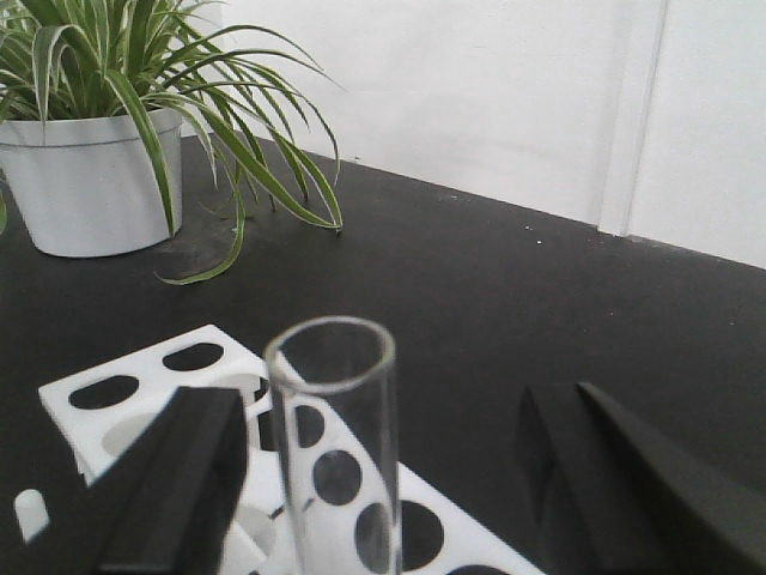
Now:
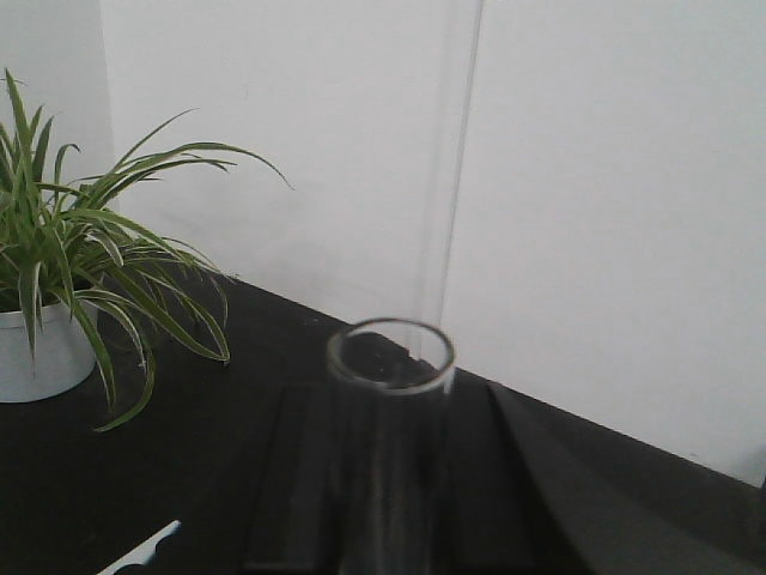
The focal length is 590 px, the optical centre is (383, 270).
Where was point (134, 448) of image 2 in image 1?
[210, 306]
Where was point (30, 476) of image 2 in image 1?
[72, 326]
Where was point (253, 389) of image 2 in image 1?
[370, 257]
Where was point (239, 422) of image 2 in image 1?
[351, 288]
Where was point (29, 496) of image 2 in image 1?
[63, 348]
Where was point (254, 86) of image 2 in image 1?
out of view
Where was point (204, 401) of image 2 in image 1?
[306, 266]
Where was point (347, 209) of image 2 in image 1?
[501, 34]
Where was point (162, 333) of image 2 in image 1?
[264, 203]
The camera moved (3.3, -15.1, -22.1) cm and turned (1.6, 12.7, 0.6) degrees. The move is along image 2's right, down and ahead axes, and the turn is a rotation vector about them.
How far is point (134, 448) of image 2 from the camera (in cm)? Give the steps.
Match in image 1: (210, 306)
Lens distortion: small
Corrected for the turn = (210, 306) rotated by (-1.6, -12.7, -0.6) degrees = (55, 330)
Shift in y = 330 − 448 = -118 px
Pixels from centre = 330 − 270 = 60 px
Depth = (focal length × move down − pixels from centre × move ahead) ÷ shift = (590 × (-15.1) − 60 × (-22.1)) ÷ (-118) = (-8909 − (-1326)) ÷ (-118) = -7583 ÷ (-118) = 64.3 cm
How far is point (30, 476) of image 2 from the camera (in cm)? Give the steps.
Match in image 1: (72, 326)
Lens distortion: small
Corrected for the turn = (72, 326) rotated by (-1.6, -12.7, -0.6) degrees = (-122, 358)
Shift in x = -122 − 30 = -152 px
Pixels from centre = -122 − 383 = -505 px
Depth = (focal length × move right − pixels from centre × move ahead) ÷ shift = (590 × 3.3 − (-505) × (-22.1)) ÷ (-152) = (1947 − 11160.5) ÷ (-152) = -9213.5 ÷ (-152) = 60.6 cm
